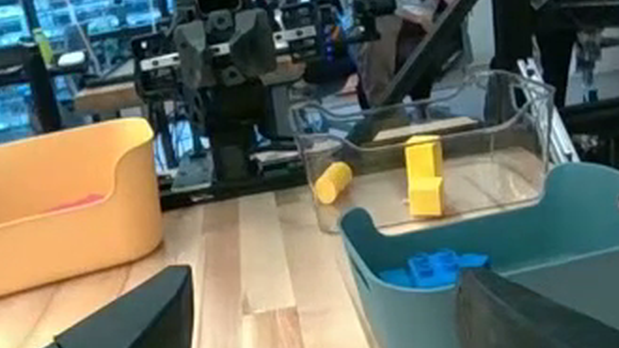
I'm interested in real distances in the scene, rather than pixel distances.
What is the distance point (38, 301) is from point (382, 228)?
0.283 meters

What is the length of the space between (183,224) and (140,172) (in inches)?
2.99

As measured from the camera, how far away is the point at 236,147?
2.278ft

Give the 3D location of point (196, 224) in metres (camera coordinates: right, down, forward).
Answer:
(-0.106, 0.048, 0.563)

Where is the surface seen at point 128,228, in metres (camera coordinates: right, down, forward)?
(-0.154, 0.046, 0.508)

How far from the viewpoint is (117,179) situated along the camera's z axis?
0.502 m

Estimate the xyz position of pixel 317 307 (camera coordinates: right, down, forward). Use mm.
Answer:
(4, 90, 409)

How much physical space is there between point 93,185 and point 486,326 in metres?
0.540

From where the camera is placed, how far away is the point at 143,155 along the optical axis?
0.521m

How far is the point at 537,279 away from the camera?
11.90 inches

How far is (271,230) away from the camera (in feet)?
1.728

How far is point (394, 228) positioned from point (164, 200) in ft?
0.863

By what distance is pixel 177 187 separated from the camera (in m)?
0.663

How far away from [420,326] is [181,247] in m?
0.273

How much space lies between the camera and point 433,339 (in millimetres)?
306

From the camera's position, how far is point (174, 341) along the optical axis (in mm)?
87

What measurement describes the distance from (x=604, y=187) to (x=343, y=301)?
0.181 metres

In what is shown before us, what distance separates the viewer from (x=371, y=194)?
553mm
